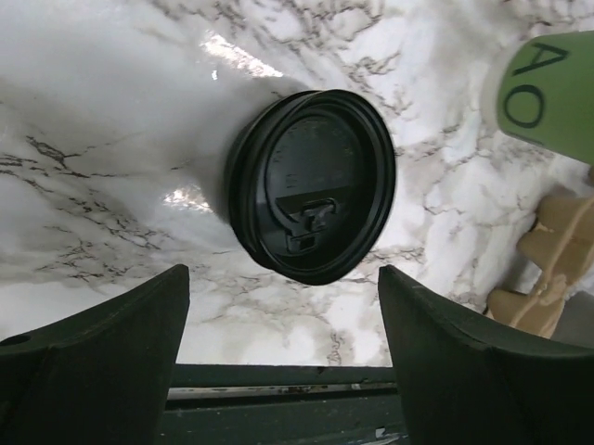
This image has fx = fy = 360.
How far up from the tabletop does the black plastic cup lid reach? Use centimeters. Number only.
3.7
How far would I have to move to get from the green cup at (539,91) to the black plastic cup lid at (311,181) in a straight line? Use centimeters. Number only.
15.4
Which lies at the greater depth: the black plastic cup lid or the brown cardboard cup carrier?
brown cardboard cup carrier
